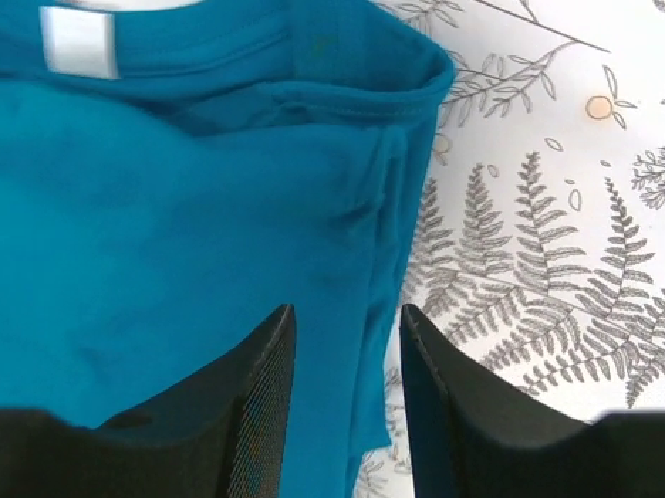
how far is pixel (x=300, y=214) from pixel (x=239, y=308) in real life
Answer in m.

0.045 metres or so.

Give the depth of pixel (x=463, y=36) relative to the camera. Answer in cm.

Somewhere near 18.9 centimetres.

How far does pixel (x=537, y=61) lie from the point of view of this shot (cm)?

18.7 centimetres.

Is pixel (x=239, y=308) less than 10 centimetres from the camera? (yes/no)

No

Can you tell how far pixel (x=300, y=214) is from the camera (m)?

The depth is 0.188 metres.

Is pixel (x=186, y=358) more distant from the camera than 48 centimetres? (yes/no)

No

